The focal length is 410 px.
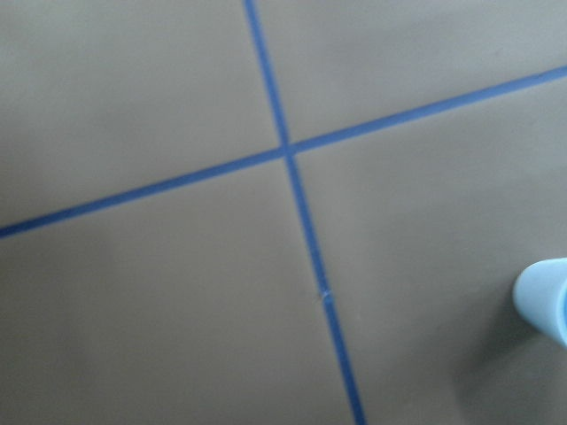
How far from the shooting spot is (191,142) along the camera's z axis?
331mm

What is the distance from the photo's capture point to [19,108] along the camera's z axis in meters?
0.32

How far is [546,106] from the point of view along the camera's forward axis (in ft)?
1.18

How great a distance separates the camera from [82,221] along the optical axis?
1.047 feet

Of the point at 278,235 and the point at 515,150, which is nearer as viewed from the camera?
the point at 278,235

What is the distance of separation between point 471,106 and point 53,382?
1.318ft

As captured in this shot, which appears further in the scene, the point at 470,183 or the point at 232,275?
the point at 470,183

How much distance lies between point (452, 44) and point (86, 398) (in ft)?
1.36

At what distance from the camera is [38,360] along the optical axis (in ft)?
1.01

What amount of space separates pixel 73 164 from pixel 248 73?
0.515ft

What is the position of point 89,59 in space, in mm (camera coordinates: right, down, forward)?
(-156, -125, 330)

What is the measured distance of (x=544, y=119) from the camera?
35.7 centimetres

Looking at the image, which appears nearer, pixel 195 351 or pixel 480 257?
pixel 195 351

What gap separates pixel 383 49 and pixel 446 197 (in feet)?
0.45

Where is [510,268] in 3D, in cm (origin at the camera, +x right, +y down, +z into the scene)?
(18.9, 4.5, 34.4)

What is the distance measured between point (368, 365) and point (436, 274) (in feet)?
0.30

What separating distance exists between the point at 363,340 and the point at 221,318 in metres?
0.11

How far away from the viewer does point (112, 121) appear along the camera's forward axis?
327 millimetres

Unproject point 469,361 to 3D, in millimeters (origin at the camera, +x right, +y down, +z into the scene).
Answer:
(151, 119, 335)

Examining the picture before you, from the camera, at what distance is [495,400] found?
333 millimetres

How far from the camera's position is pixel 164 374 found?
31.5 centimetres
